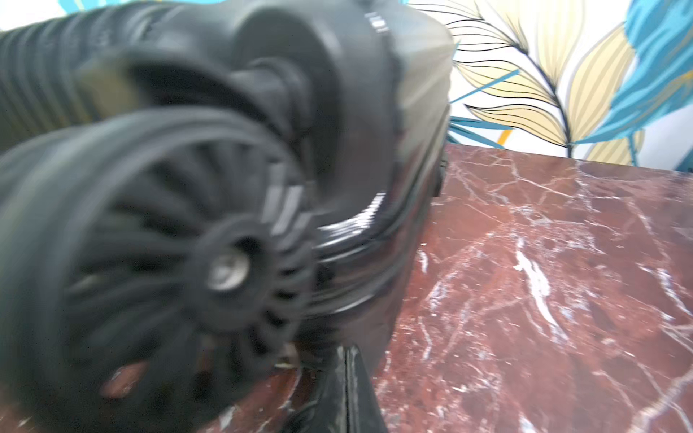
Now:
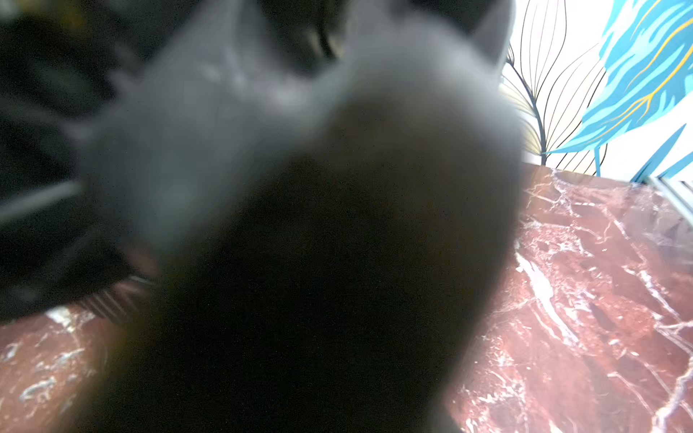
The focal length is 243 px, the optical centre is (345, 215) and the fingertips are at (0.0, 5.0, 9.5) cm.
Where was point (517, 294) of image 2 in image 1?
[510, 292]
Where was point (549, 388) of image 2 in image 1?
[526, 382]
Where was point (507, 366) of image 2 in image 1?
[487, 360]
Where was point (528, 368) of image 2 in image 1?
[509, 363]
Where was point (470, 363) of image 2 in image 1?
[450, 356]
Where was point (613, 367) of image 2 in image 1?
[601, 365]
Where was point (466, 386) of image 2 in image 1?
[443, 377]
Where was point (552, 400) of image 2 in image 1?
[527, 394]
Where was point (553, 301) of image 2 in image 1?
[548, 299]
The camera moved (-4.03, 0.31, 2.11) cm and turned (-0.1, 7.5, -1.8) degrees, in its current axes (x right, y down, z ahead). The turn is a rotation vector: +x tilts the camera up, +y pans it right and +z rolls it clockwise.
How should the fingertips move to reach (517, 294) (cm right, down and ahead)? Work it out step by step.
In image 1: (510, 292)
Lens distortion: small
Without the rotation = (510, 292) rotated by (0.1, -7.5, 1.8) degrees = (465, 290)
Shift in x = 465 - 517 = -52 px
Pixels from centre = 465 - 345 = 120 px
Depth = (focal length * move right - pixels from centre * move ahead) / shift = (243 * (-4.03) - 120 * 2.11) / (-52) = (-979.29 - 253.2) / (-52) = -1232.49 / (-52) = 23.7 cm
Right of the camera ≈ 16.8 cm
Down from the camera ≈ 7.2 cm
Offset = (right, down, depth) - fingertips = (16.8, 7.2, 23.7) - (0.0, 5.0, 9.5) = (16.8, 2.2, 14.2) cm
Would the fingertips close on that exact spot? no
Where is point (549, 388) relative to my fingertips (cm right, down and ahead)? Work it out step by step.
In image 1: (526, 382)
Lens distortion: small
Without the rotation = (526, 382) rotated by (0.1, -7.5, 1.8) degrees = (476, 373)
Shift in x = 476 - 549 = -73 px
Pixels from centre = 476 - 345 = 131 px
Depth = (focal length * move right - pixels from centre * move ahead) / shift = (243 * (-4.03) - 131 * 2.11) / (-73) = (-979.29 - 276.41) / (-73) = -1255.7 / (-73) = 17.2 cm
Right of the camera ≈ 14.5 cm
Down from the camera ≈ 11.4 cm
Offset = (right, down, depth) - fingertips = (14.5, 11.4, 17.2) - (0.0, 5.0, 9.5) = (14.5, 6.4, 7.7) cm
Would the fingertips close on that exact spot? no
